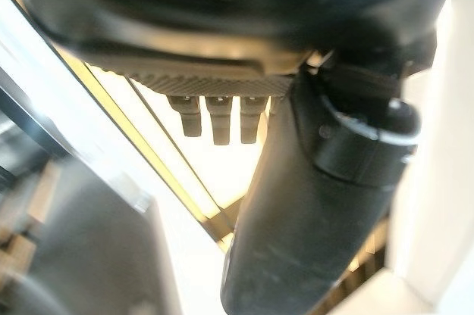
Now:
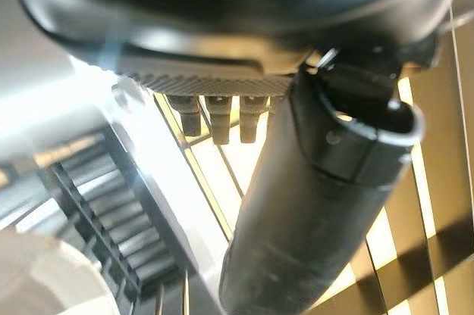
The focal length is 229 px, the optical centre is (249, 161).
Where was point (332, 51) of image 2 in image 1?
on the gripper
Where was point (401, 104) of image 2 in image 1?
on the gripper
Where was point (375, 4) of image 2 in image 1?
on the gripper
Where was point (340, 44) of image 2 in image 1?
on the gripper
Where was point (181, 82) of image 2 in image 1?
on the gripper
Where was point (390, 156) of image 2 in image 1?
on the gripper
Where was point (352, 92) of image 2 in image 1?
on the gripper
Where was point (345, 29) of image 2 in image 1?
on the gripper
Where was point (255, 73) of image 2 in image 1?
on the gripper
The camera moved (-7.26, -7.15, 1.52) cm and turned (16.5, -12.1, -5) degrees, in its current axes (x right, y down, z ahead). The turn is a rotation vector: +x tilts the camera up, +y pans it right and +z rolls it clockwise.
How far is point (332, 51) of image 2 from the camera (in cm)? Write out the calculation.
Same point in image 1: it moves with the camera, so can't triangulate
Estimated depth ≈ 5.0 cm
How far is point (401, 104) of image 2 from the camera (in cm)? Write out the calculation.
Same point in image 1: it moves with the camera, so can't triangulate
Estimated depth ≈ 5.4 cm
